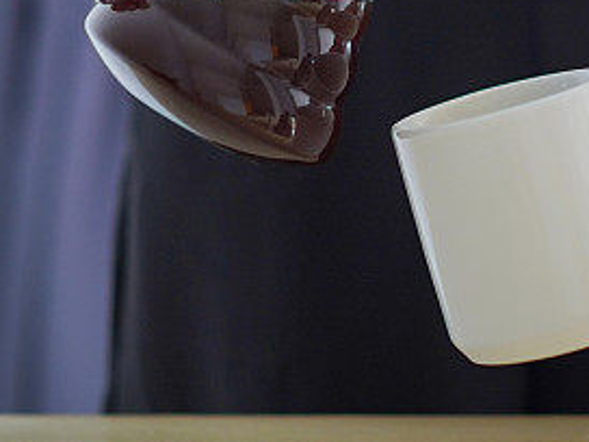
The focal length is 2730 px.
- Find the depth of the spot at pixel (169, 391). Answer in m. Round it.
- 1.3 m
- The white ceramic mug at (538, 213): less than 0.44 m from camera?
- No
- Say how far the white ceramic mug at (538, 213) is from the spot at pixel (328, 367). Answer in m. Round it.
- 0.4 m
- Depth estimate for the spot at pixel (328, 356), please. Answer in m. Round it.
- 1.3 m
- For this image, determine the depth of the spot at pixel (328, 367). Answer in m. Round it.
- 1.3 m
